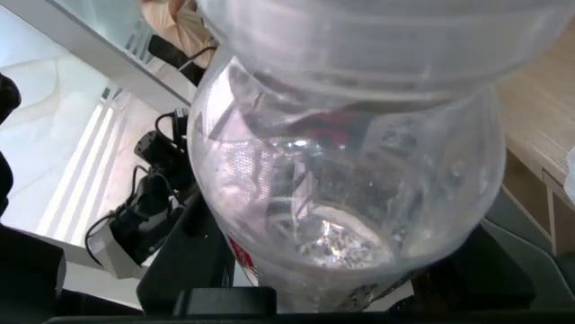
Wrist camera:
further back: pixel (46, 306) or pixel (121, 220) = pixel (121, 220)
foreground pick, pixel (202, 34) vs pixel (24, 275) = pixel (24, 275)
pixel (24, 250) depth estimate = 330 millimeters
